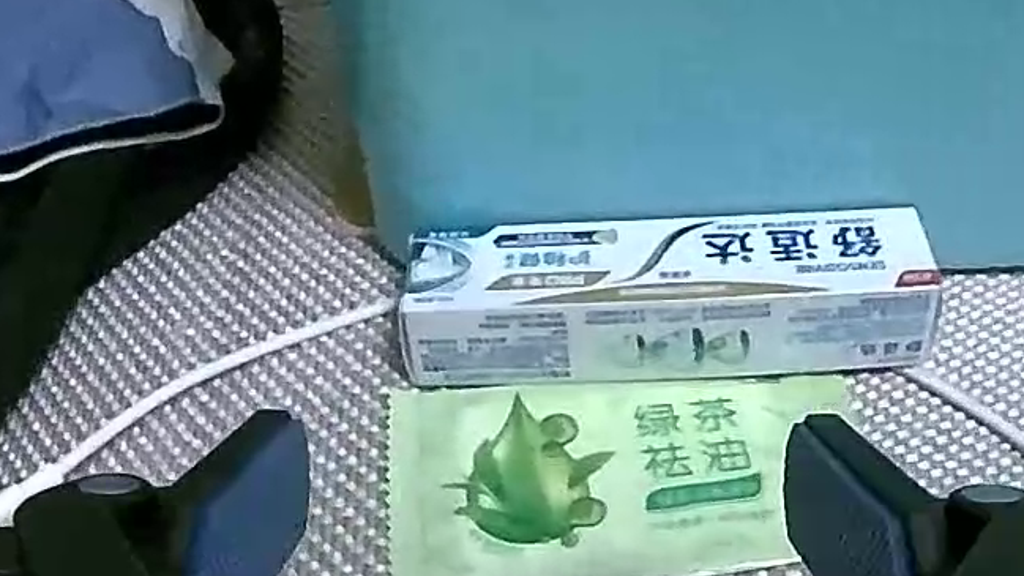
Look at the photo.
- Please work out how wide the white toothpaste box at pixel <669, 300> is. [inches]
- 1.4 in
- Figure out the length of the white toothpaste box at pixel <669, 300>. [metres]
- 0.121 m
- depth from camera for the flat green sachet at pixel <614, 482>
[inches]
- 9.6 in
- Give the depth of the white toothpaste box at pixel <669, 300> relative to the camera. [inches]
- 10.1 in
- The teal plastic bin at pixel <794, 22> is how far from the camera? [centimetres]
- 24.0 cm
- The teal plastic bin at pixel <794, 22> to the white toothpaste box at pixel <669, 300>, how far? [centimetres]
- 6.6 cm
